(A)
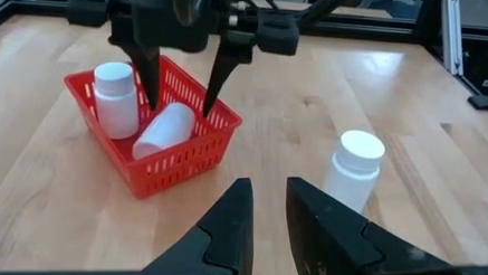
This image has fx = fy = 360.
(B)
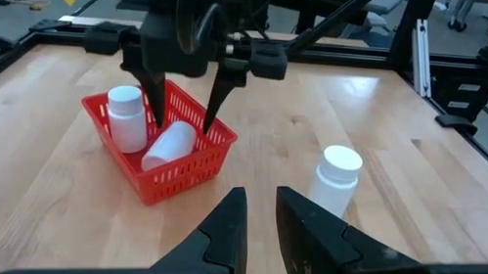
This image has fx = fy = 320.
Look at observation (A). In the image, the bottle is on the right.
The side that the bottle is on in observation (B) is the right.
